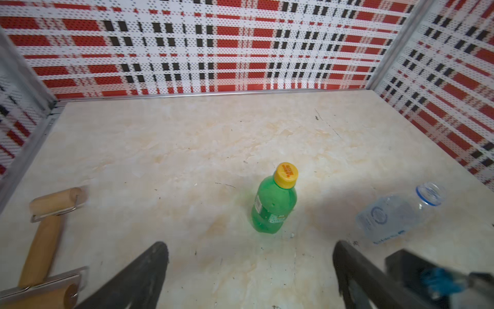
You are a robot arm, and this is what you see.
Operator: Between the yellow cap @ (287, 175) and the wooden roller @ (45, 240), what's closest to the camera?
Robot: The yellow cap.
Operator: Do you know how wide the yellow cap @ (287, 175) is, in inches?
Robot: 1.1 in.
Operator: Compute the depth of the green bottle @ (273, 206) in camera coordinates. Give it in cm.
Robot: 24.8 cm.
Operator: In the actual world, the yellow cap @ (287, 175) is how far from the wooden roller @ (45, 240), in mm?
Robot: 369 mm.
